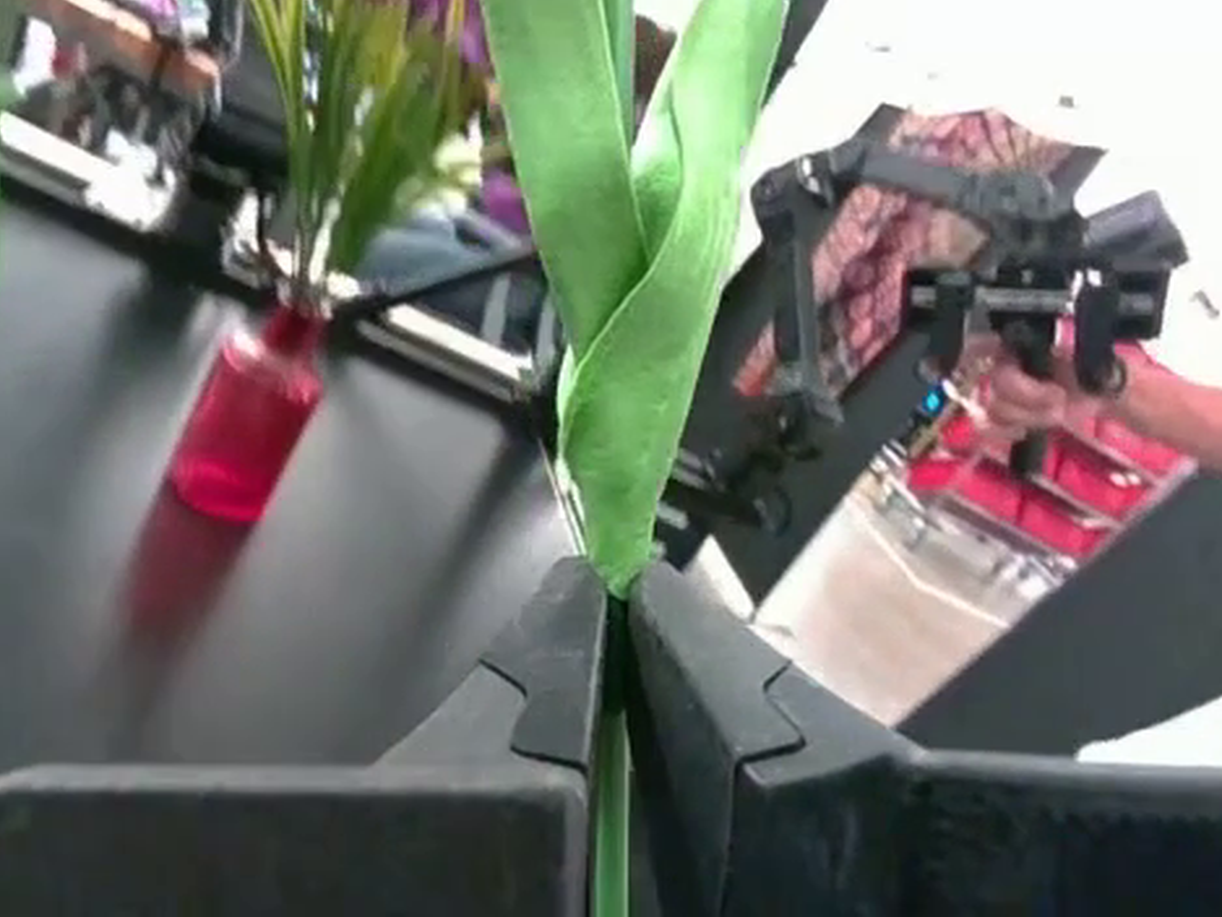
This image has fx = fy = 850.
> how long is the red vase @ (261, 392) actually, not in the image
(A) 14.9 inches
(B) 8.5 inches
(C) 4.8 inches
(C) 4.8 inches
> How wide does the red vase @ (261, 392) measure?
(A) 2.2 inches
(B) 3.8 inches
(A) 2.2 inches
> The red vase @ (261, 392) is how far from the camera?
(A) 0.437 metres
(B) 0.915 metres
(A) 0.437 metres
